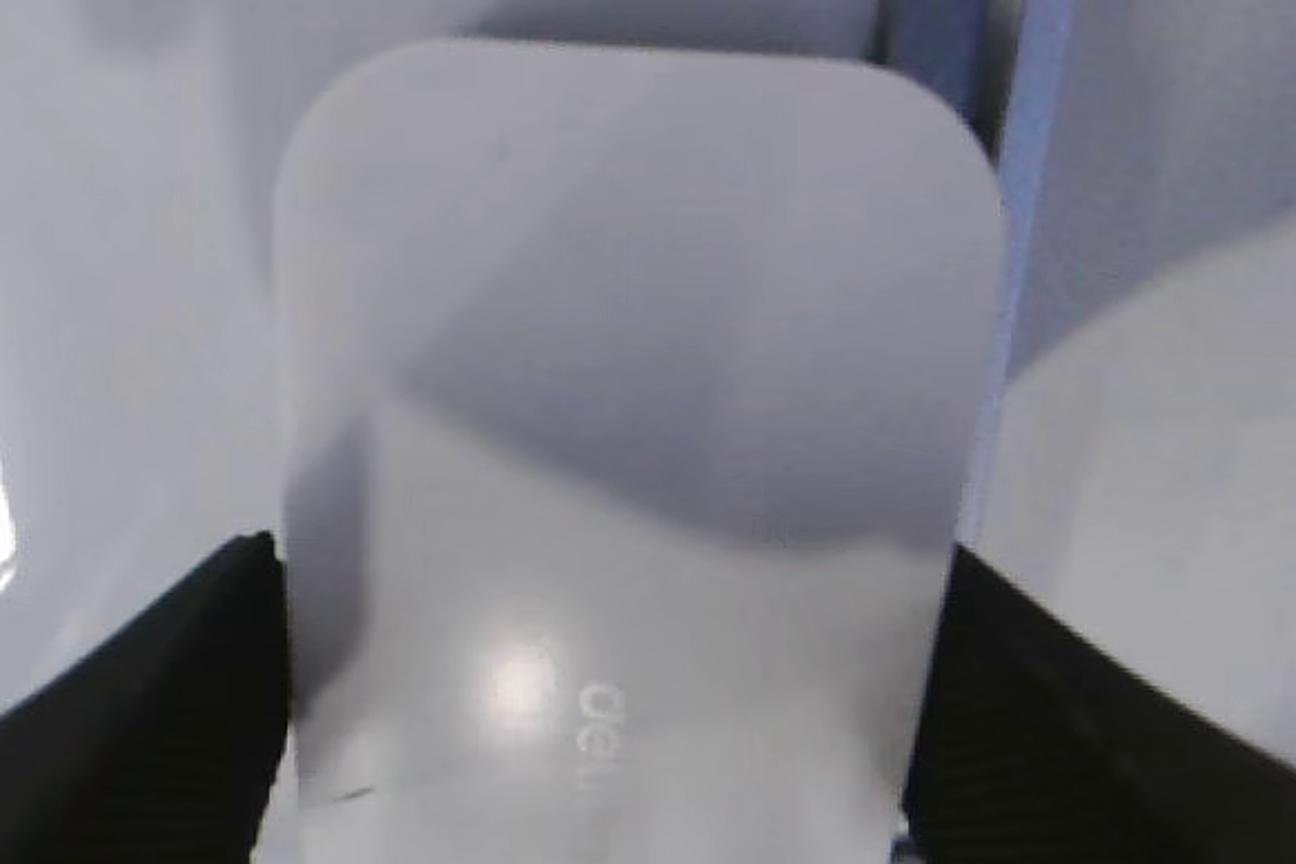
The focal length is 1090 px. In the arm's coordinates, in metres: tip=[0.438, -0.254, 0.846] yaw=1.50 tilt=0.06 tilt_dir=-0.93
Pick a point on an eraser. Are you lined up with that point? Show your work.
Eraser: at (631, 499)
Where the gripper would land: (578, 600)
Offset right in the image ≈ 0.005 m
Offset up in the image ≈ 0.022 m
Image right, in the arm's axes = (cos(yaw), sin(yaw)) = (cos(1.50), sin(1.50)) = (0.071, 0.997)
Image up, in the arm's axes = (-sin(yaw), cos(yaw)) = (-0.997, 0.071)
Move = offset right * image right + offset up * image up = 0.005 * (0.071, 0.997) + 0.022 * (-0.997, 0.071) = (-0.022, 0.007) m
New position = tip + move = (0.438, -0.254) + (-0.022, 0.007) = (0.416, -0.247) m
Length of the move = sqrt((-0.022)^2 + 0.007^2) = 0.023 m
Lined up (within 0.02 m)? 0.023 >= 0.02, so no
